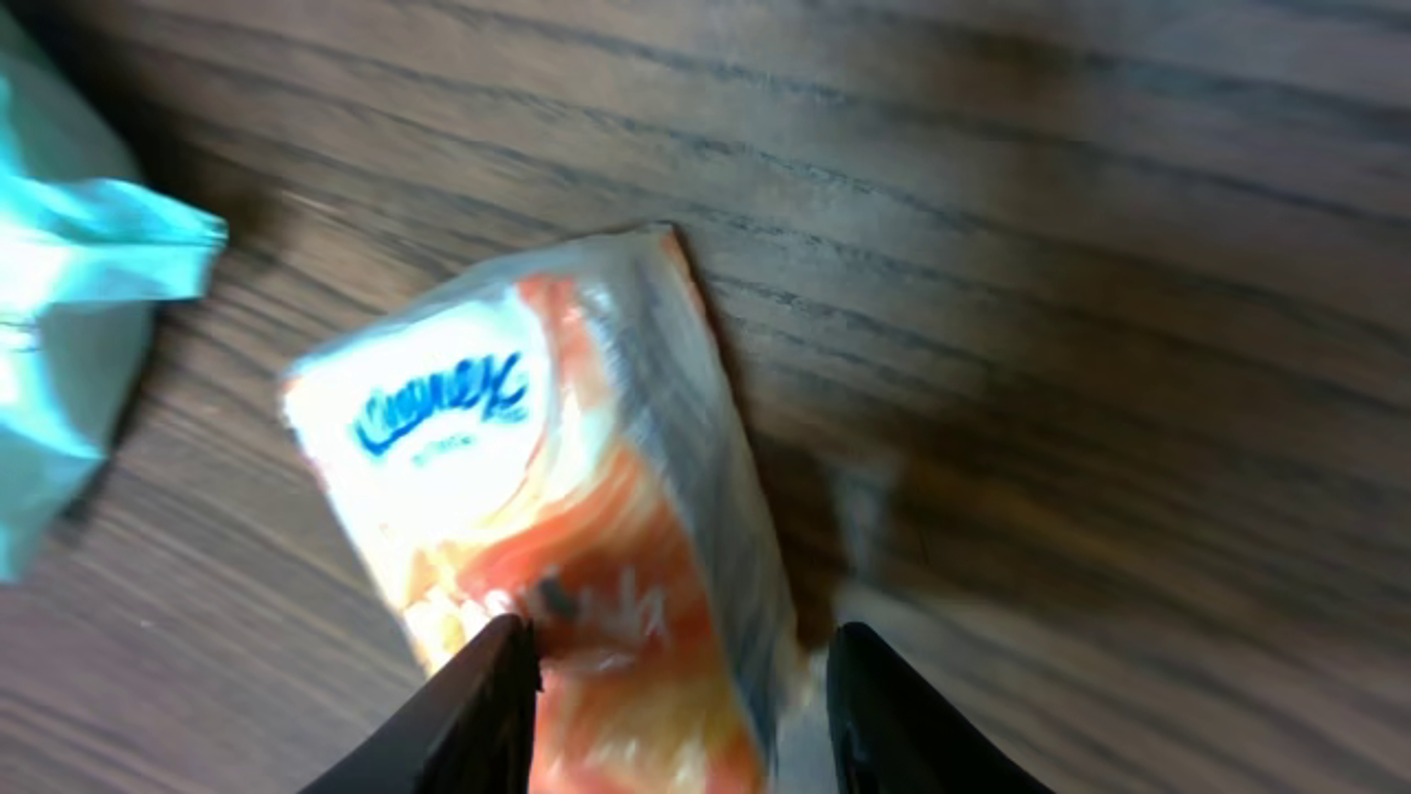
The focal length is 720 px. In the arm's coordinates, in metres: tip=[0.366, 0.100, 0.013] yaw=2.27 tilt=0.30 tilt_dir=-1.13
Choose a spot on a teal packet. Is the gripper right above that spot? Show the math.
Teal packet: pixel (111, 250)
Going straight down, the gripper lands at: (697, 656)
Error right in the image ≈ -0.083 m
Error up in the image ≈ 0.050 m
Image right, in the arm's axes = (cos(yaw), sin(yaw)) = (cos(2.27), sin(2.27)) = (-0.644, 0.765)
Image up, in the arm's axes = (-sin(yaw), cos(yaw)) = (-0.765, -0.644)
Move = error right * image right + error up * image up = -0.083 * (-0.644, 0.765) + 0.050 * (-0.765, -0.644) = (0.015, -0.096) m
Goal = tip + move = (0.366, 0.100) + (0.015, -0.096) = (0.381, 0.004) m
Distance to move = sqrt(0.015^2 + (-0.096)^2) = 0.097 m
Lined up (within 0.02 m)? 0.097 >= 0.02, so no
